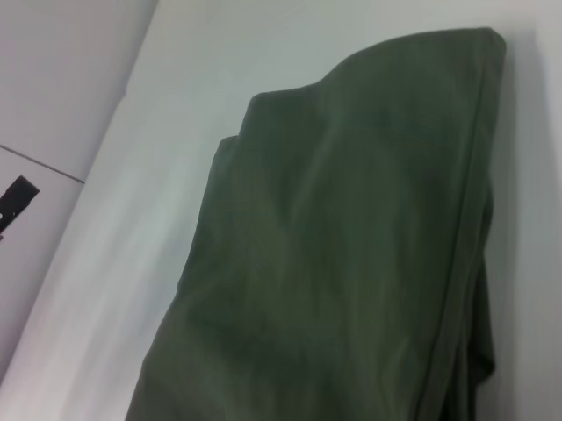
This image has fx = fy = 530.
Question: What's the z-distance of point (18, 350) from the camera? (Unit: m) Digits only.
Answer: 0.788

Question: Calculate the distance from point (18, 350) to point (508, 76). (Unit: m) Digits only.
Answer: 0.771

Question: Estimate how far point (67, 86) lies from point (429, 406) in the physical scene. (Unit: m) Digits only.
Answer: 0.814

